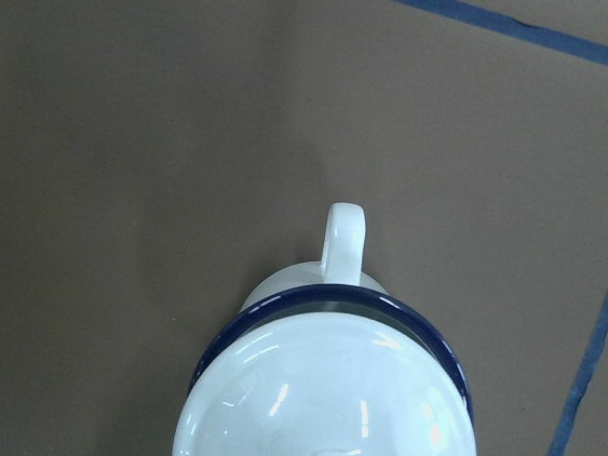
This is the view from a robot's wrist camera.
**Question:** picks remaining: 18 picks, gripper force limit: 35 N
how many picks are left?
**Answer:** 18 picks

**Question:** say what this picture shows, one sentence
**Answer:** A glossy white round piece, possibly a lid, sits in front of a dark blue rim, with a white handle sticking out behind it on a brownish-grey surface.

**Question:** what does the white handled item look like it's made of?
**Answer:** It looks like enamelled metal or glazed ceramic, going by the glossy finish.

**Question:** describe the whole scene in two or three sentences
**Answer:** A shiny white round object fills the bottom centre of the frame, partly cut off by the edge, with a dark blue rim and a white handle behind it. The surface underneath is a plain brownish-grey. Blue stripes cross the top right corner and the lower right side.

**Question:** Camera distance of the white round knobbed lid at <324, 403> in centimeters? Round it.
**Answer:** 16

